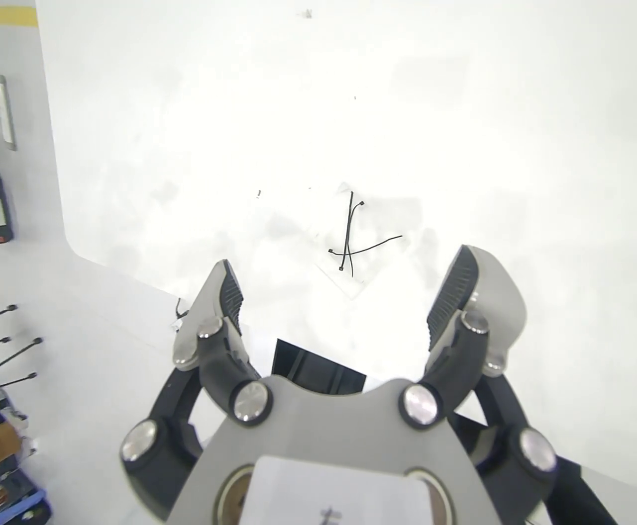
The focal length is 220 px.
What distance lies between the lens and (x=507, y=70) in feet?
0.647

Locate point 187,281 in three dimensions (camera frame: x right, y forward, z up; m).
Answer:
(-0.257, 0.377, -0.061)

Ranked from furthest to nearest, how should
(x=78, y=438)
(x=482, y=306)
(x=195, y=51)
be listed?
(x=78, y=438)
(x=195, y=51)
(x=482, y=306)

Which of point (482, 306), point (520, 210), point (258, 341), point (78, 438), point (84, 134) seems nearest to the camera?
point (482, 306)

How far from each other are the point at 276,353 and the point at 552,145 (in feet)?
2.668

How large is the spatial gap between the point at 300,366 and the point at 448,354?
76.5 centimetres

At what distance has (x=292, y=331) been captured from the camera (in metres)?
0.332

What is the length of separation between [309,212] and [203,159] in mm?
186

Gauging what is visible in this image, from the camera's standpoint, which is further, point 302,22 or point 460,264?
point 302,22

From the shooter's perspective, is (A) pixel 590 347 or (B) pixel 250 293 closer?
(A) pixel 590 347

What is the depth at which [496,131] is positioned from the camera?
0.684 ft

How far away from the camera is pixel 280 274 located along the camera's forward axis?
1.047 ft

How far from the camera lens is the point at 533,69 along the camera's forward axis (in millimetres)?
191

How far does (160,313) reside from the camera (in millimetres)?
1444

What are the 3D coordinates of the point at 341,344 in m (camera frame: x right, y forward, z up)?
(0.005, 0.309, -0.138)

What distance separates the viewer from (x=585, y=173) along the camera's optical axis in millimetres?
193

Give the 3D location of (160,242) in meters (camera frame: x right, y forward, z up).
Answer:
(-0.307, 0.384, 0.005)

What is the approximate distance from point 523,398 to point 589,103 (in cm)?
29.4

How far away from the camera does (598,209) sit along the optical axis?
0.195m

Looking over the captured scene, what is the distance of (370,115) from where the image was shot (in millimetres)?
241

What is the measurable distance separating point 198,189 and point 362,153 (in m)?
0.256

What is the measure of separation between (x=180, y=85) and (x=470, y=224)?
0.423 meters

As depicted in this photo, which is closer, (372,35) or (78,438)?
(372,35)
